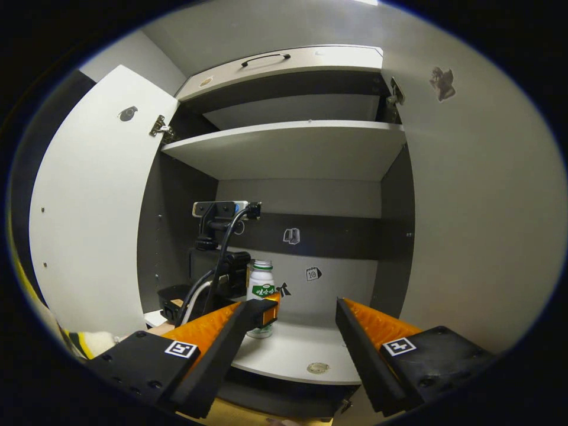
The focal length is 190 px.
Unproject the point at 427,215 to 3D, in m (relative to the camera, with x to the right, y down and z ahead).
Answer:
(0.142, 0.001, 0.148)

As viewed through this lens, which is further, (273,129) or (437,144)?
(273,129)

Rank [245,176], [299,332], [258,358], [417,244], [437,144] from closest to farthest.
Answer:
1. [437,144]
2. [417,244]
3. [258,358]
4. [299,332]
5. [245,176]

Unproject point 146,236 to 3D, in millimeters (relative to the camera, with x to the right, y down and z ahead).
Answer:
(-304, 56, 333)

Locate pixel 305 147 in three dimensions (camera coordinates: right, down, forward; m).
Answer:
(0.038, -0.135, 0.319)

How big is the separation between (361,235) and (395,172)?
0.196 m

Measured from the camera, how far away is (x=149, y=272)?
332mm

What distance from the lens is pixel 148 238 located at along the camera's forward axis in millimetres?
337

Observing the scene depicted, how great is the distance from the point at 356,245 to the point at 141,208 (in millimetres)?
502

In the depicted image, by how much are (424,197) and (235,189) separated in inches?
19.42

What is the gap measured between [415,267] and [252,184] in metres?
0.467

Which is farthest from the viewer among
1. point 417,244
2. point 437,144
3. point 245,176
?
point 245,176

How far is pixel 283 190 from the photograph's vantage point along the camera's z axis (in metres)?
0.503

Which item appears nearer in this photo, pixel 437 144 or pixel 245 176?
pixel 437 144

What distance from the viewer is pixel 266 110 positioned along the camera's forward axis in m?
0.432

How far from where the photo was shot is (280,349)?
28.3 centimetres

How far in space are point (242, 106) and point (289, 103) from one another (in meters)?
0.122

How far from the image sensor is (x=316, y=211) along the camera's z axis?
18.46 inches

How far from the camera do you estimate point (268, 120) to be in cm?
48.6

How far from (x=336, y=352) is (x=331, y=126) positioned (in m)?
0.464

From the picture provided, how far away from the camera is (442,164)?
4.53 inches

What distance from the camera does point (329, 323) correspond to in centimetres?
41.3

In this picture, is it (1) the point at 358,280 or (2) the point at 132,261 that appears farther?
(1) the point at 358,280
